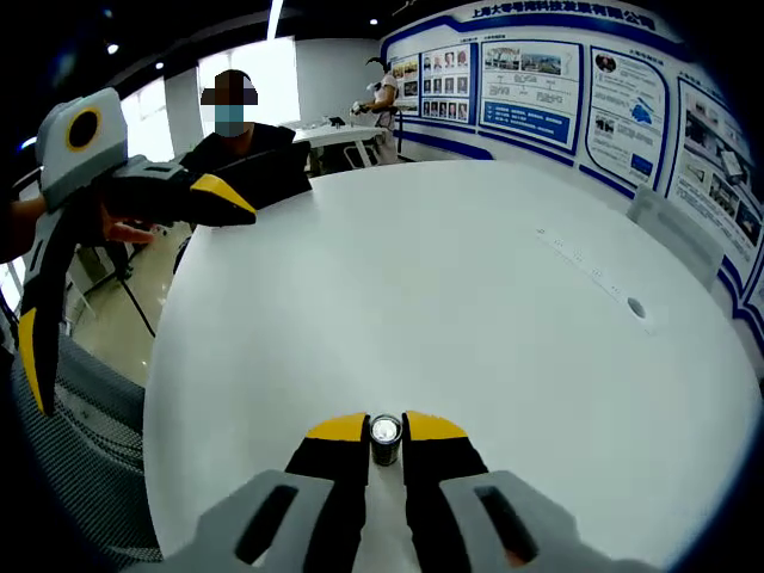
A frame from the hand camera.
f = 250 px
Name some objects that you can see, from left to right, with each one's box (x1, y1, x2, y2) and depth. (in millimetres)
black laptop: [212, 141, 312, 210]; 436 mm
white desk: [294, 125, 384, 167]; 1635 mm
gray chair: [343, 140, 380, 170]; 2023 mm

